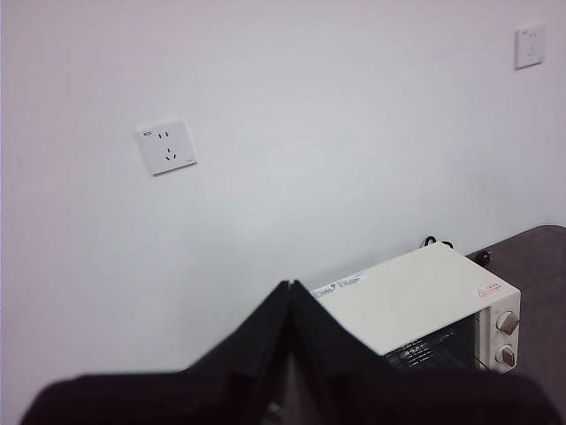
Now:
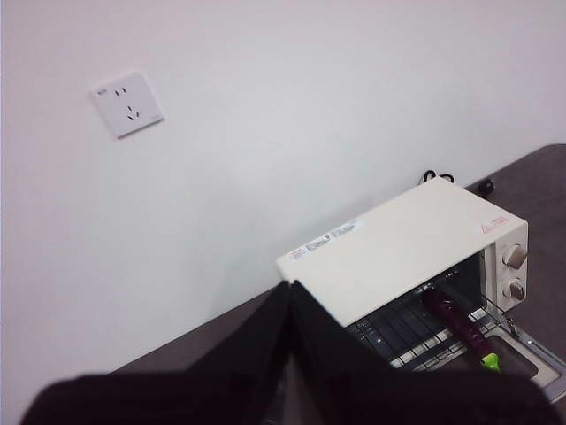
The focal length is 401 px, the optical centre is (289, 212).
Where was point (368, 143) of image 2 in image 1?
[375, 205]
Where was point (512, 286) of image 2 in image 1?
[504, 351]
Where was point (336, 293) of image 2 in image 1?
hidden
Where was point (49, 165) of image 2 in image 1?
[87, 192]
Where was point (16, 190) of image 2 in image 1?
[53, 212]
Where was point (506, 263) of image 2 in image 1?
[499, 328]
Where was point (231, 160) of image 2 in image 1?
[250, 206]
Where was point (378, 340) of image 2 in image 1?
hidden
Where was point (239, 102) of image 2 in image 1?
[264, 155]
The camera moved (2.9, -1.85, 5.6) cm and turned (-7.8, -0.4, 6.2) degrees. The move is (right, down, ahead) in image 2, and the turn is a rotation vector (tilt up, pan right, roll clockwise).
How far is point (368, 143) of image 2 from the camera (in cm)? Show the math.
In image 1: (375, 205)
Lens distortion: small
Without the rotation = (375, 205) rotated by (7.8, 0.4, -6.2) degrees = (375, 140)
Disparity in x = 375 − 368 = 7 px, too small to triangulate
Depth ≈ 88.9 cm
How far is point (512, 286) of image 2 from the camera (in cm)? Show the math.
In image 1: (504, 351)
Lens distortion: small
Without the rotation = (504, 351) rotated by (7.8, 0.4, -6.2) degrees = (511, 270)
Disparity in y = 270 − 286 = -16 px
Pixels from centre = 270 − 212 = 58 px
Depth = (focal length × move down − pixels from centre × move ahead) ÷ disparity = (401 × (-1.85) − 58 × 5.6) ÷ (-16) = (-741.85 − 324.8) ÷ (-16) = -1066.65 ÷ (-16) = 66.7 cm
